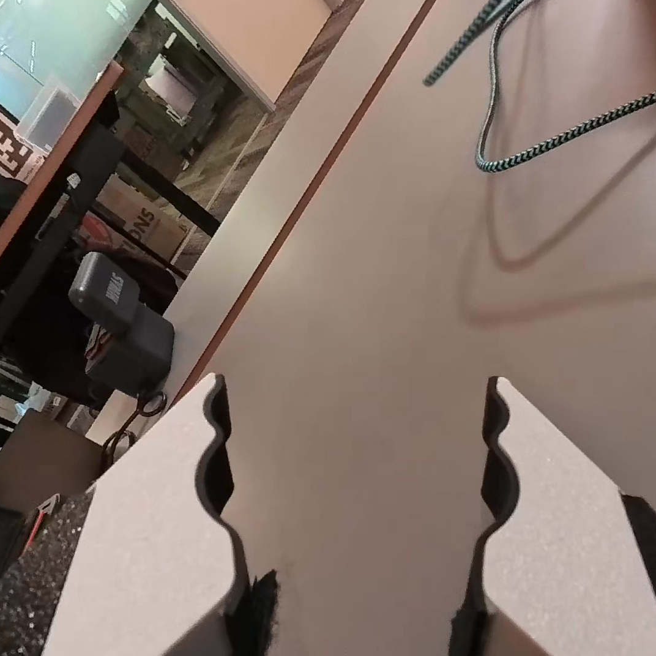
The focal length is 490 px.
<question>For this image, determine the depth of the bare beige table at x=406, y=283. I need it in cm.</question>
<answer>24.4</answer>
<question>For this image, determine the depth of the point at x=557, y=90. I need it in cm.</question>
<answer>24.7</answer>
<question>For this image, determine the depth of the point at x=390, y=81. I need it in cm.</question>
<answer>41.6</answer>
